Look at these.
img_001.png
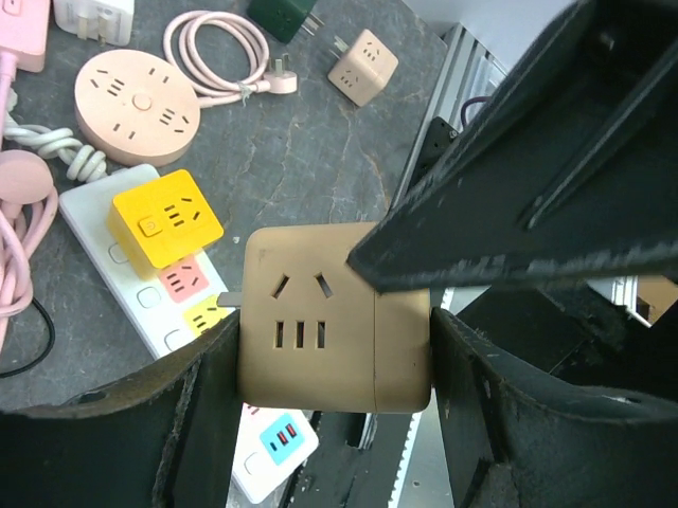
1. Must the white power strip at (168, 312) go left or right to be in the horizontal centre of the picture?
right
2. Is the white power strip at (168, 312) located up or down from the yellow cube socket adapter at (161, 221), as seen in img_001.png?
down
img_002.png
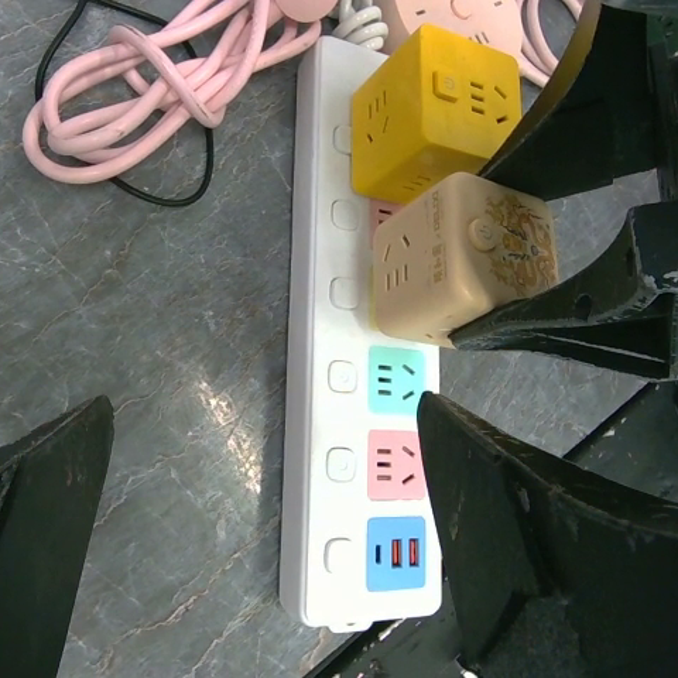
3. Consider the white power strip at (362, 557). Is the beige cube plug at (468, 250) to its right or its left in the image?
right
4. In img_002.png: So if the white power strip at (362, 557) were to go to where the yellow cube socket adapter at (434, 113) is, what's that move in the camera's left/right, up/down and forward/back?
2.8 cm right, 20.0 cm up and 2.1 cm back
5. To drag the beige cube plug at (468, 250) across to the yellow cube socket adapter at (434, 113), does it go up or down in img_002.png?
up
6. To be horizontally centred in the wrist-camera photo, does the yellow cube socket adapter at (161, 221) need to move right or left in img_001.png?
right
